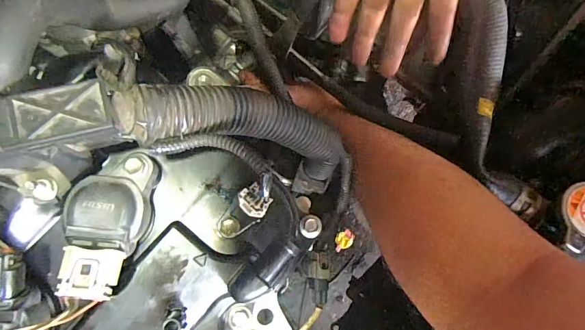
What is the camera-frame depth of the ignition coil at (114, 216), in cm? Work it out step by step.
Edges: (124, 151), (95, 300)
Physical span parallel to the image plane ≈ 8.5 cm
Span in the image = √((124 - 95)² + (300 - 151)²) = 152 px
Focal length ≈ 390 px
Distance from the camera = focal length × physical span / span in the image = 390 × 8.5 / 152 = 21.8 cm
